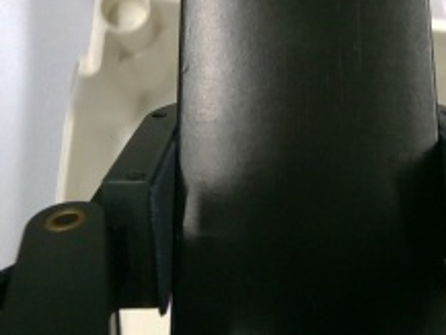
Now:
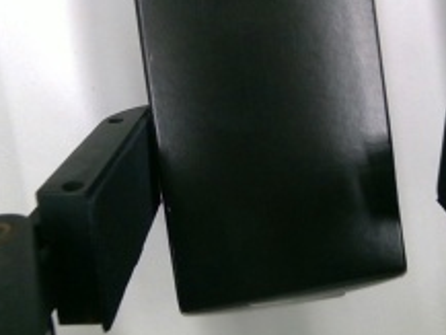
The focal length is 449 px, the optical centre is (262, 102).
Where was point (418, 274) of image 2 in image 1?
out of view
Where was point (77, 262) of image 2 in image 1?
on the gripper
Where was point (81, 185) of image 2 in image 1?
on the gripper
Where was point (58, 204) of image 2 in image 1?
on the gripper
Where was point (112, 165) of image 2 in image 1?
on the gripper
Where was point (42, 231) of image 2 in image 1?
on the gripper
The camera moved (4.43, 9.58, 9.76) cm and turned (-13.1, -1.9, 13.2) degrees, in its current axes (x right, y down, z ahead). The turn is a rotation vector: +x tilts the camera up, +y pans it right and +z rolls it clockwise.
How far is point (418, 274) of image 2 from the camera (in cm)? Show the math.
Same point in image 1: out of view, so can't triangulate
Estimated depth: about 15.6 cm
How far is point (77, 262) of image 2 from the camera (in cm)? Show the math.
Same point in image 1: it moves with the camera, so can't triangulate
Estimated depth: about 6.2 cm
